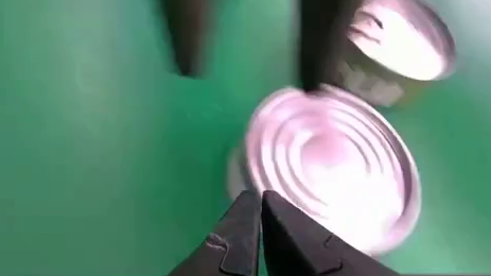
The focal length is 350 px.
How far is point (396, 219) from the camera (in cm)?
14.8
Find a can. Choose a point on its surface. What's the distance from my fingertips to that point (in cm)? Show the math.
Where the fingertips would meet: pixel (267, 209), depth ≈ 10.9 cm
Can: pixel (323, 153), depth ≈ 15.7 cm
Ahead = object depth - fingertip depth = 15.7 - 10.9 = 4.8 cm
Right of the fingertips ≈ 3.0 cm
Down from the fingertips ≈ -1.7 cm
Total distance = sqrt(ahead^2 + right^2 + down^2) = sqrt(4.8^2 + 3.0^2 + (-1.7)^2) = 5.9 cm
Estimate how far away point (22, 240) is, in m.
0.139
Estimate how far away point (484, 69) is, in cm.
27.1
